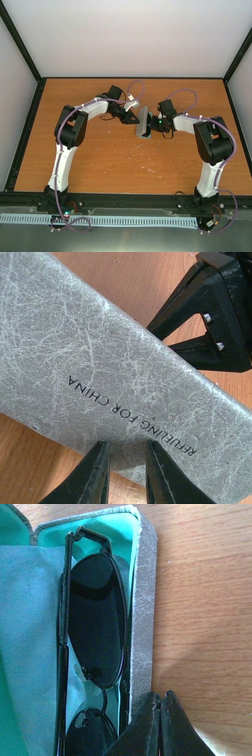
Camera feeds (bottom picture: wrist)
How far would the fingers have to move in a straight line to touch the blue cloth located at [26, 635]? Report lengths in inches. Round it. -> about 3 inches
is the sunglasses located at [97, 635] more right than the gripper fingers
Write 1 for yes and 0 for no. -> 0
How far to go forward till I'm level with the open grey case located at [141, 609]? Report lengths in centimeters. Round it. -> about 1 centimeter
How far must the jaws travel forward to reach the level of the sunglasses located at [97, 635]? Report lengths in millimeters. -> about 12 millimeters
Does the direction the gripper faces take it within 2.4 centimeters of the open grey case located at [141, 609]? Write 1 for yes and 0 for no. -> 0
